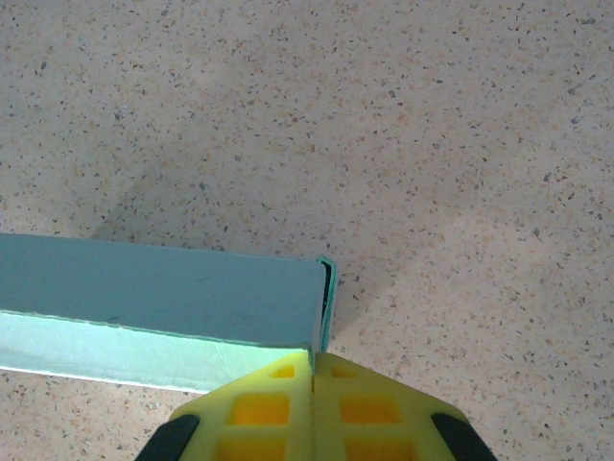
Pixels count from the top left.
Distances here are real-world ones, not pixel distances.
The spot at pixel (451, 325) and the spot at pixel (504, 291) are 34 mm apart.
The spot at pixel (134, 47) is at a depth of 237 mm.
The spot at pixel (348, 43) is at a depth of 226 mm.
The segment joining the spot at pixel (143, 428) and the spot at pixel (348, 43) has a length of 252 mm.
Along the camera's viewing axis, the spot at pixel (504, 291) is 201 mm out.
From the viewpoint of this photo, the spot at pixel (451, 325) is 201 mm away.
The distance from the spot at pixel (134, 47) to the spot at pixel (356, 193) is 169 mm.
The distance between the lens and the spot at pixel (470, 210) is 208 mm.
